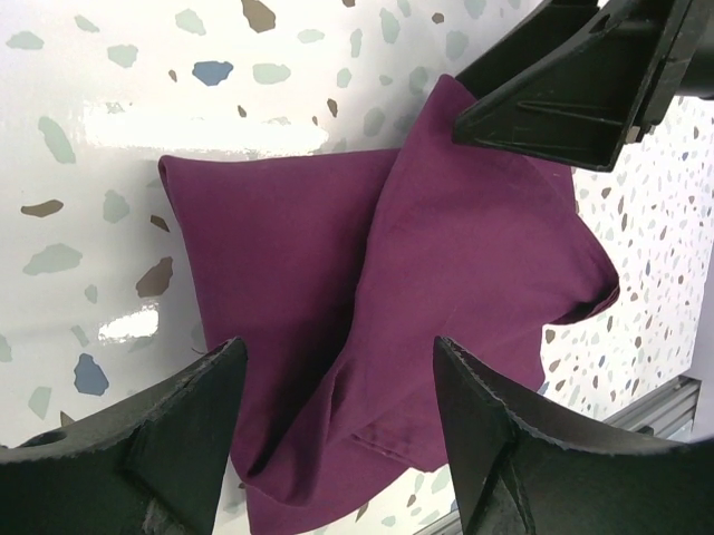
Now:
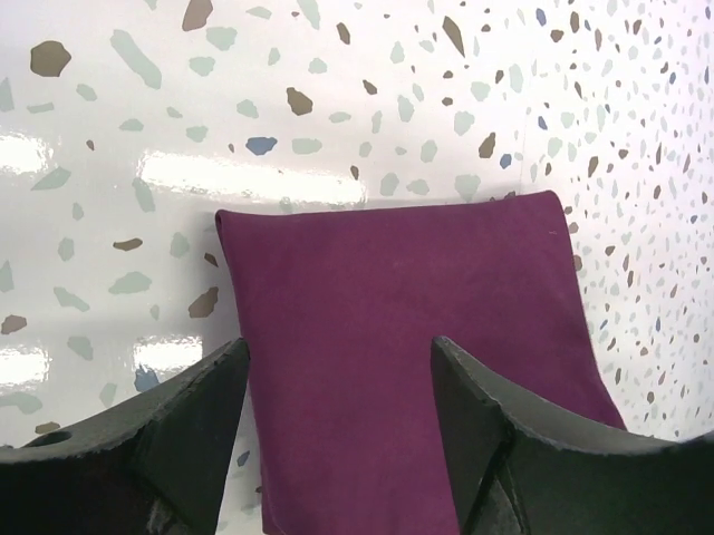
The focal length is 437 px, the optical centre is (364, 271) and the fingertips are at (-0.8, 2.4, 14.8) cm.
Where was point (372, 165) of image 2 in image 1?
[352, 98]
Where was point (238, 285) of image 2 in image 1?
[193, 252]
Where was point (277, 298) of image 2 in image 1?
[246, 267]
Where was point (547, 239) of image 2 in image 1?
[552, 182]
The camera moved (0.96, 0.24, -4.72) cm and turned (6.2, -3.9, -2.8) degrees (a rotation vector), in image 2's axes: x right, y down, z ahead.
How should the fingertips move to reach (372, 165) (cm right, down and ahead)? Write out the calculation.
Match in image 1: (352, 98)
Lens distortion: small
Corrected for the turn = (352, 98) rotated by (-6.2, 3.9, 2.8) degrees = (389, 151)
Parallax in x = 389 - 372 = 17 px
Pixels from centre = 389 - 364 = 25 px
Depth = (focal length * move right - pixels from centre * move ahead) / parallax = (437 * 0.96 - 25 * (-4.72)) / 17 = (419.52 - (-118)) / 17 = 537.52 / 17 = 31.6 cm
Right of the camera = (x - centre x) * depth / focal length = (372 - 364) * 31.6 / 437 = 0.6 cm
Down from the camera = (y - centre y) * depth / focal length = (165 - 271) * 31.6 / 437 = -7.7 cm
Offset = (right, down, depth) - fingertips = (0.6, -7.7, 31.6) - (-0.8, 2.4, 14.8) = (1.4, -10.1, 16.8) cm
If I closed now, would that point be between the fingertips? no
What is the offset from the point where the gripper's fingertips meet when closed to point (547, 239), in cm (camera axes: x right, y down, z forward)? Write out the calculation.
Match in image 1: (552, 182)
Lens distortion: small
Corrected for the turn = (552, 182) rotated by (-6.2, 3.9, 2.8) degrees = (588, 238)
Parallax in x = 588 - 547 = 41 px
Pixels from centre = 588 - 364 = 224 px
Depth = (focal length * move right - pixels from centre * move ahead) / parallax = (437 * 0.96 - 224 * (-4.72)) / 41 = (419.52 - (-1057.28)) / 41 = 1476.8 / 41 = 36.0 cm
Right of the camera = (x - centre x) * depth / focal length = (547 - 364) * 36.0 / 437 = 15.1 cm
Down from the camera = (y - centre y) * depth / focal length = (239 - 271) * 36.0 / 437 = -2.6 cm
Offset = (right, down, depth) - fingertips = (15.1, -2.6, 36.0) - (-0.8, 2.4, 14.8) = (15.9, -5.0, 21.2) cm
If I closed now, would that point be between the fingertips? no
